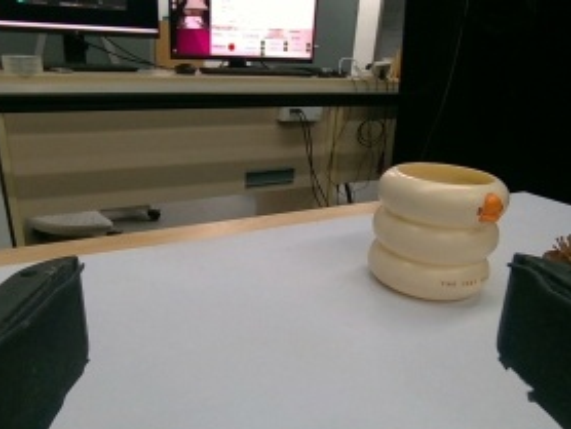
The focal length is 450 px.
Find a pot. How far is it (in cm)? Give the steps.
Location: (436, 232)
Edge pixels: (372, 221), (498, 241)
Span in pixels = sqrt((498 - 372)^2 + (241 - 221)^2) = 128 px
Actual span: about 10.0 cm
Depth = focal length * actual span / span in pixels = 450 * 10.0 / 128 = 35.2 cm
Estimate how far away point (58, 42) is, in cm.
180.0
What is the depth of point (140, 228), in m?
2.122
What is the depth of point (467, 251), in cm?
35.0
